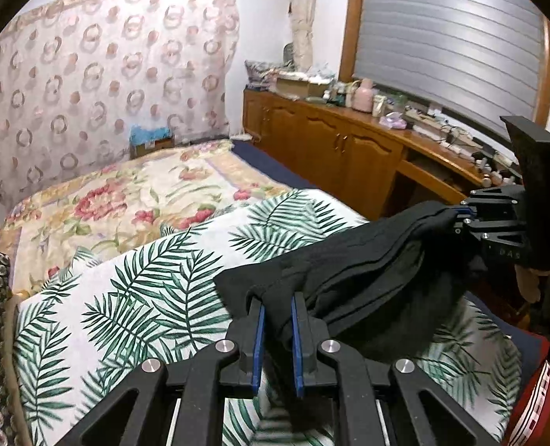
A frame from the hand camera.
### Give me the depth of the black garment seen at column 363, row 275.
~12.9 cm

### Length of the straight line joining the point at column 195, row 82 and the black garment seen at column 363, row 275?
~191.1 cm

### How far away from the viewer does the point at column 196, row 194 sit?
~84.4 cm

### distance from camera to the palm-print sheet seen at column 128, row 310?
~19.2 cm

